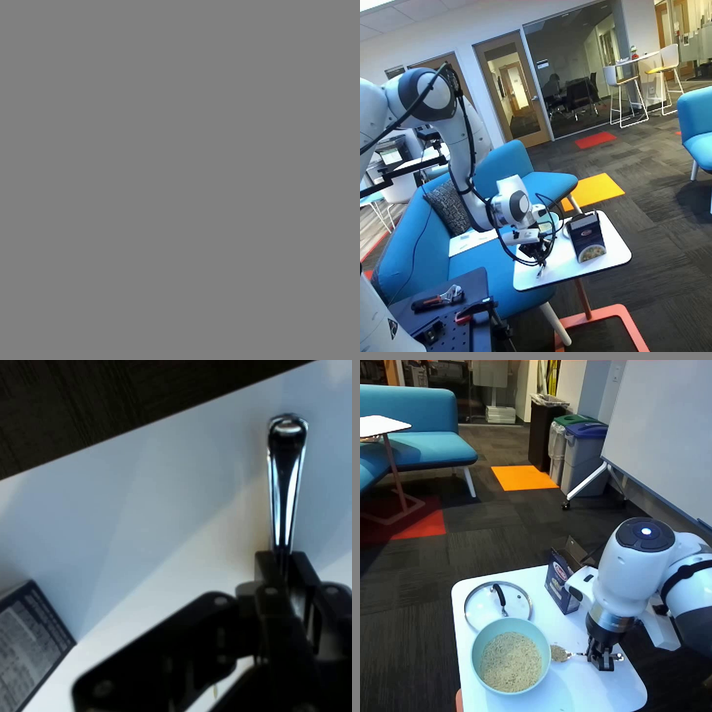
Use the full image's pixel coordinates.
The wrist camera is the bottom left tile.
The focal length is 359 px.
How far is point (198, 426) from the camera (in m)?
0.163
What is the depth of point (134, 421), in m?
0.755
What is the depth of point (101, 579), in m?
0.188
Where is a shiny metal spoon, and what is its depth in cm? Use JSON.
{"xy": [284, 477], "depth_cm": 15.6}
